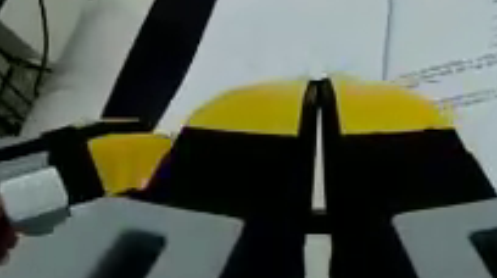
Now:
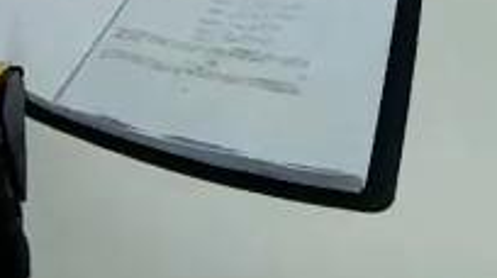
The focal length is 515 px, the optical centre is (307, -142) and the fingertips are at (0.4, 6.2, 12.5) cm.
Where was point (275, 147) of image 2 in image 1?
out of view
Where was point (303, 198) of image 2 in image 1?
out of view
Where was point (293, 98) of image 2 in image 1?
out of view
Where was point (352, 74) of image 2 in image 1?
out of view
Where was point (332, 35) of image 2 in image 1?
out of view
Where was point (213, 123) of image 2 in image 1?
out of view
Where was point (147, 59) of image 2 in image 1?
[457, 98]
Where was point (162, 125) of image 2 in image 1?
out of view
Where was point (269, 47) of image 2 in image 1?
out of view
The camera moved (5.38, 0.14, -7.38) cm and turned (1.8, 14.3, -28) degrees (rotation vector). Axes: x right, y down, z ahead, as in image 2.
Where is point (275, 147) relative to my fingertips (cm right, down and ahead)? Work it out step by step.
Match in image 1: out of view, so can't triangulate
Estimated depth ~ 23.1 cm
Right of the camera ~ -1.6 cm
Down from the camera ~ 14.6 cm
From the fingertips = (right, down, depth) - fingertips = (-1.6, 14.6, 23.1) - (0.4, 6.2, 12.5) = (-2.0, 8.4, 10.6) cm
Would the fingertips close on that exact spot? no
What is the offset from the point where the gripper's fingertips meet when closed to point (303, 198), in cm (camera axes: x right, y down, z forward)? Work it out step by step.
Match in image 1: out of view, so can't triangulate
Estimated depth ~ 21.3 cm
Right of the camera ~ -0.2 cm
Down from the camera ~ 16.7 cm
From the fingertips = (right, down, depth) - fingertips = (-0.2, 16.7, 21.3) - (0.4, 6.2, 12.5) = (-0.6, 10.5, 8.8) cm
Would the fingertips close on that exact spot? no
